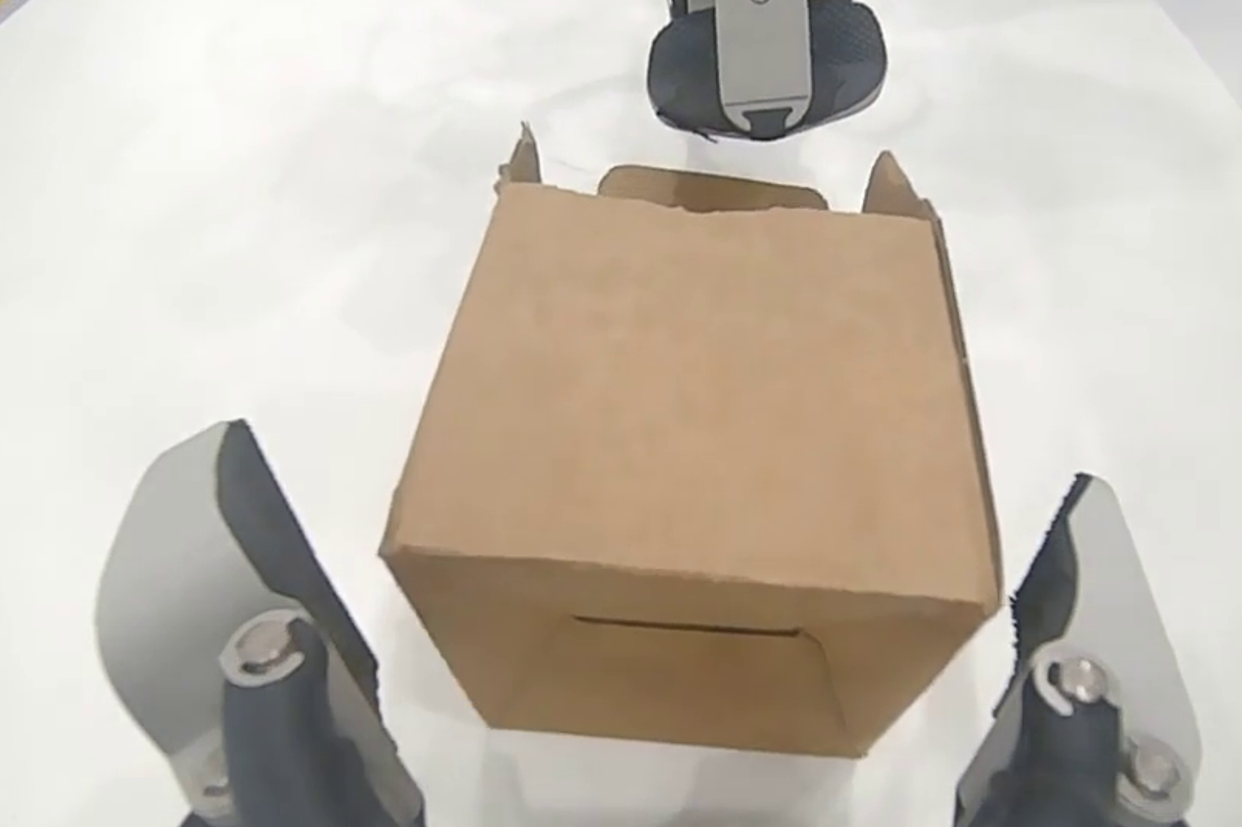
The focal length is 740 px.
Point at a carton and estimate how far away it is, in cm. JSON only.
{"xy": [696, 449], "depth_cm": 10.2}
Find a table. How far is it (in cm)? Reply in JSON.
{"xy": [122, 235], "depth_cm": 24.7}
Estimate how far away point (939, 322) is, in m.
0.122
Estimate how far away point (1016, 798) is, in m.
0.074
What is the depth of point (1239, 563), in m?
0.188
